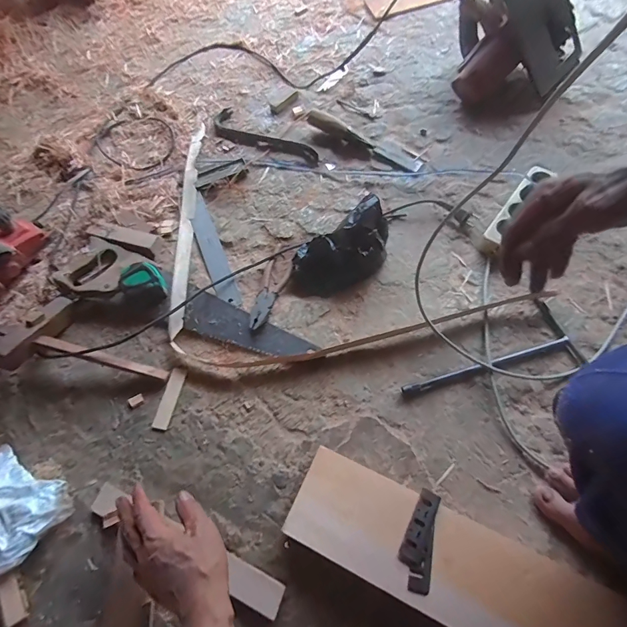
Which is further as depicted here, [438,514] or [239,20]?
[239,20]

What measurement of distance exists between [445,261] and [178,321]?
0.50 meters

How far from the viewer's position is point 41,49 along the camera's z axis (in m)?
1.08

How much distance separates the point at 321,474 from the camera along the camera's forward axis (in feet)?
1.63

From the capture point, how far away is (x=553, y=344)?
23.56 inches

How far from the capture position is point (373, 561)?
450mm

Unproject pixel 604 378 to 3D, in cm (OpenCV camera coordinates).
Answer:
(18.7, 4.2, 24.1)

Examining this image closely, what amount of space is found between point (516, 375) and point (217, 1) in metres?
1.37

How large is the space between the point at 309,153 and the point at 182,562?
77.6cm

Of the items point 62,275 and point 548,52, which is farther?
point 548,52

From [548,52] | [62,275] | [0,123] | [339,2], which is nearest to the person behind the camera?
[62,275]

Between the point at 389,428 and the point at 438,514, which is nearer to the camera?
the point at 438,514

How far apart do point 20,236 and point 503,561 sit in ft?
3.12

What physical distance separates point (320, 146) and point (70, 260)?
0.57 metres

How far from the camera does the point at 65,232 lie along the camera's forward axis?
77.7 cm

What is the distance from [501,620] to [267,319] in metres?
0.50

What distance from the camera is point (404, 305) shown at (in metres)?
0.66

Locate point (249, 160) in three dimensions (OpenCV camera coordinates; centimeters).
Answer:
(-14.4, -34.7, 85.3)

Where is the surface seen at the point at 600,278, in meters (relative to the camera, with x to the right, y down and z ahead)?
(0.505, -0.061, 0.661)

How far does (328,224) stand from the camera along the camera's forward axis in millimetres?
759

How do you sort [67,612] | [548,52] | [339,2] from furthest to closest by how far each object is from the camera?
1. [339,2]
2. [548,52]
3. [67,612]

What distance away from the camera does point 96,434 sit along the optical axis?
0.59 meters

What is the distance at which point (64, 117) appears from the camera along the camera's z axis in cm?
98.9
